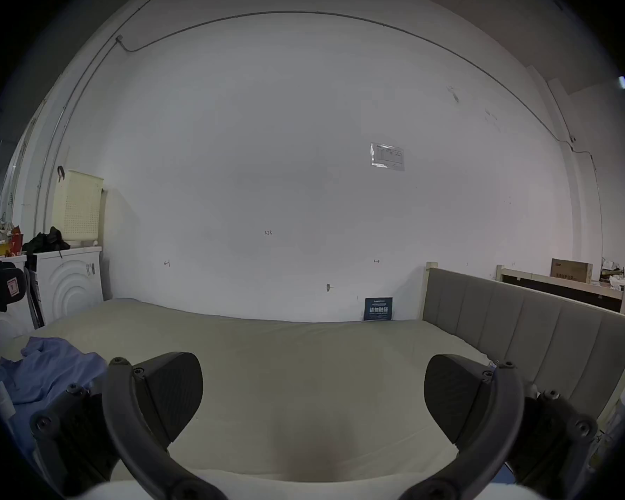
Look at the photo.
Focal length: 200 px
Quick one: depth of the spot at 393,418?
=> ~0.346 metres.
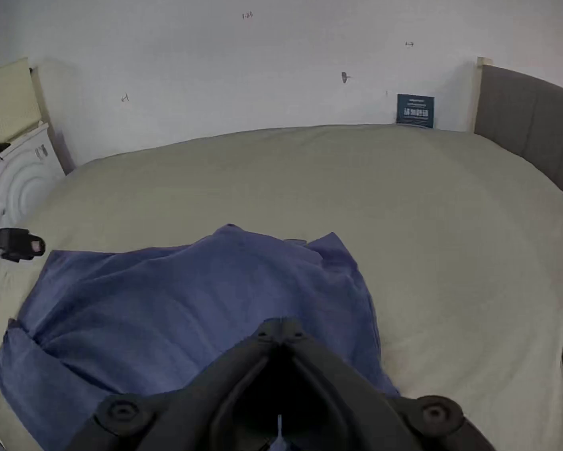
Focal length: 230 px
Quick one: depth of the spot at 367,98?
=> ~0.765 metres.
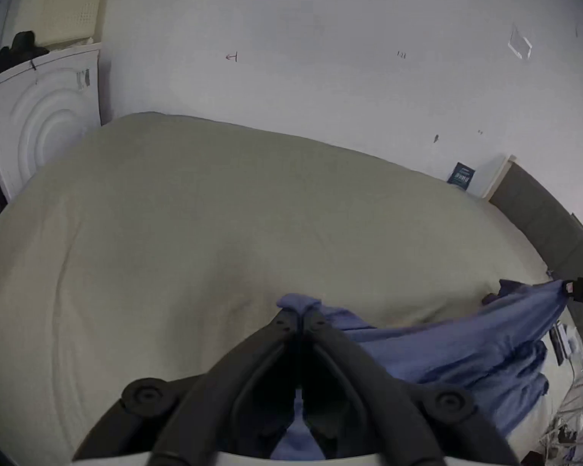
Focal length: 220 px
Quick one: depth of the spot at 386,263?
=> ~0.382 metres.
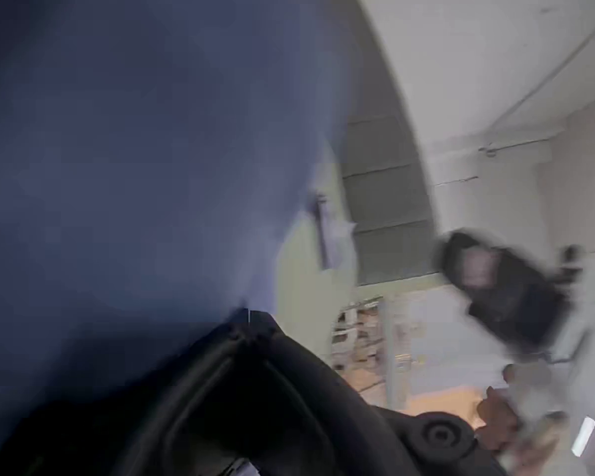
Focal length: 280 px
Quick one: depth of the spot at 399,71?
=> ~1.781 metres.
